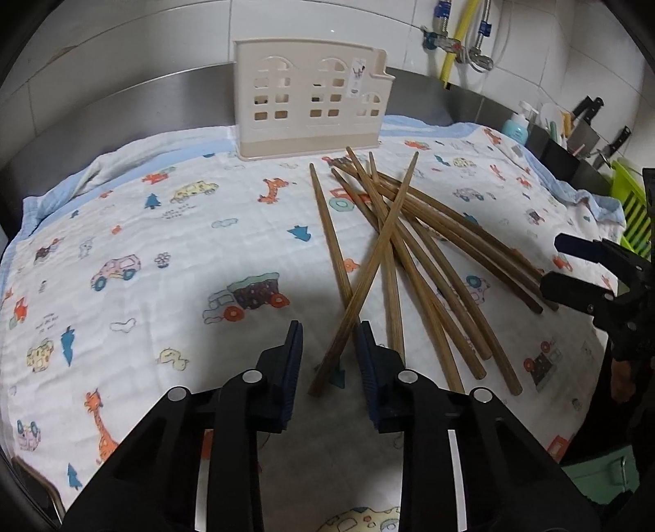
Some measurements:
> Looking at this photo, what's the depth of the point at (490, 285)? Reply in plain English.
Roughly 7.0 inches from the viewpoint.
> Which is closer to where the photo was taken from, the point at (356, 356) or the point at (459, 293)? Reply in plain English.
The point at (356, 356) is closer.
> How far does the camera sit from the point at (357, 210)? Reply in plain English.
It's roughly 8.5 inches from the lens.
> What is the depth value of the point at (253, 293)? Reply in plain English.
Roughly 5.9 inches.
> How far away does the point at (444, 440) sit from the point where this was shot? Reply in plain English.
Maybe 1.9 inches.
